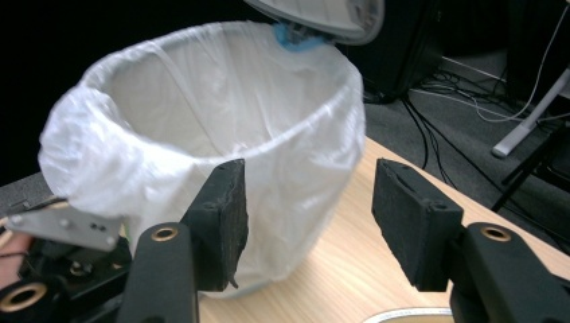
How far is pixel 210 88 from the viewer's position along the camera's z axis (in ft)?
1.145

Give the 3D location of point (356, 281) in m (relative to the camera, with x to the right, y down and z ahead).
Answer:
(0.091, 0.152, 0.366)

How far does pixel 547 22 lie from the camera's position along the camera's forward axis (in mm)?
1508

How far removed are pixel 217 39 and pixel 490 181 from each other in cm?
150.6

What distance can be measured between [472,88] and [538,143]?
0.558m

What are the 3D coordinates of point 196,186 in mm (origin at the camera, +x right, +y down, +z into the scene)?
(-52, 15, 174)

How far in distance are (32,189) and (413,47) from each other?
186.6cm

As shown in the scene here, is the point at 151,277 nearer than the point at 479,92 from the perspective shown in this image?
Yes

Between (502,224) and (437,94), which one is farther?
(437,94)

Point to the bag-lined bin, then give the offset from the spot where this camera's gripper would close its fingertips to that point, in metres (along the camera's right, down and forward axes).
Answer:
[222, 115], offset (-0.090, -0.067, 0.271)

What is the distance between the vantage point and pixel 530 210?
4.092ft

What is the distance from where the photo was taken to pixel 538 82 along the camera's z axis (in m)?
1.623

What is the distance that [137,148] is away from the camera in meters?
0.174

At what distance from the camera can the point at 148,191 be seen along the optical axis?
0.167 m

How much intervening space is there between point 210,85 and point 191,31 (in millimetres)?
64

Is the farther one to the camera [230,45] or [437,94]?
[437,94]

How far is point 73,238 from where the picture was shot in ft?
0.744

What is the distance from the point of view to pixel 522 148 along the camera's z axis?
156.2 cm
